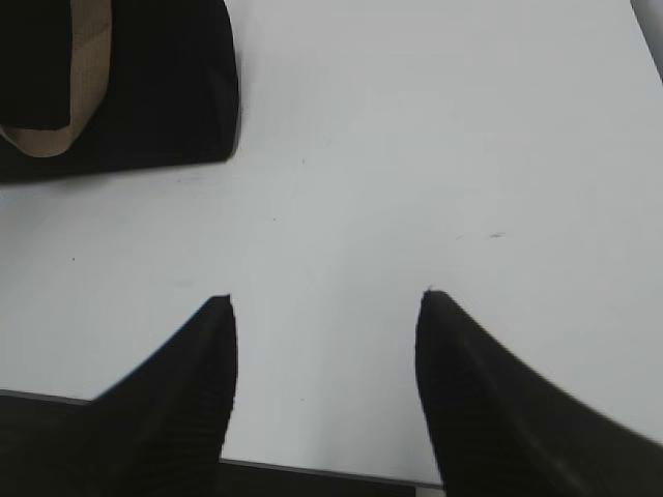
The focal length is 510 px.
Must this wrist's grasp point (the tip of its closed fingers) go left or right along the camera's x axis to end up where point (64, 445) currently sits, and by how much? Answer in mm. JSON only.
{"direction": "left", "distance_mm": 33}

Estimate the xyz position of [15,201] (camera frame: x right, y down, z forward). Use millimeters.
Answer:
(-254, -23, 409)

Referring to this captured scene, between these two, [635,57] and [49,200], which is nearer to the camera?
[49,200]

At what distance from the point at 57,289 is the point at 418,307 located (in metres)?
0.255

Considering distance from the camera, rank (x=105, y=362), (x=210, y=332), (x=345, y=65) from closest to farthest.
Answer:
1. (x=210, y=332)
2. (x=105, y=362)
3. (x=345, y=65)

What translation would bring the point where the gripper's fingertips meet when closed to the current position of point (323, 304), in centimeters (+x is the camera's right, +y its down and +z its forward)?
(-0.6, 2.7, 23.3)

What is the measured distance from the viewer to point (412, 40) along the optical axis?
51.7 cm

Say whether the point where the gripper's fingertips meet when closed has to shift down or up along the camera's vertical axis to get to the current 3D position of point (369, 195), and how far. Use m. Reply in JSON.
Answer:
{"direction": "up", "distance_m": 0.053}

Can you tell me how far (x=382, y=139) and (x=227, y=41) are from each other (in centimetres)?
16.2

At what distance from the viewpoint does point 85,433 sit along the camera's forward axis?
68 mm

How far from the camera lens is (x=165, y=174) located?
16.62 inches

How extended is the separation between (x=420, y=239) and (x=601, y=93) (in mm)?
239

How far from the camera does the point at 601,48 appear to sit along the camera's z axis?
0.506m

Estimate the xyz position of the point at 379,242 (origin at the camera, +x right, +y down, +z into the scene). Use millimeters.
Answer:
(35, 10, 382)

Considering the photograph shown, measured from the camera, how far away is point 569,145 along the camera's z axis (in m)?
0.435

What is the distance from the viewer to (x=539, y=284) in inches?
14.21

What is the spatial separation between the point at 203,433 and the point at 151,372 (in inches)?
0.65

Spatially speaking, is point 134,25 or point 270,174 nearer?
point 134,25

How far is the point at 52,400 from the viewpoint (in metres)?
0.320

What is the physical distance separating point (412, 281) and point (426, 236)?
40 mm

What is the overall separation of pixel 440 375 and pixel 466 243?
11.45 inches

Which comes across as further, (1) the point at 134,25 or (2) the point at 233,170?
(2) the point at 233,170

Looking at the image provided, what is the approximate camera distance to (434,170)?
1.382ft

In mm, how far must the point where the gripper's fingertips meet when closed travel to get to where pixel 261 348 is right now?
227

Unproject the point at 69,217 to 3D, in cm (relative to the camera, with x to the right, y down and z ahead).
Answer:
(-20.5, -0.9, 39.9)

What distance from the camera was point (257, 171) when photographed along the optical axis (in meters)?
0.423

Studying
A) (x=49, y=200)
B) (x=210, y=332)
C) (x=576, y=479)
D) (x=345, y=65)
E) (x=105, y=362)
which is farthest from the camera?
(x=345, y=65)
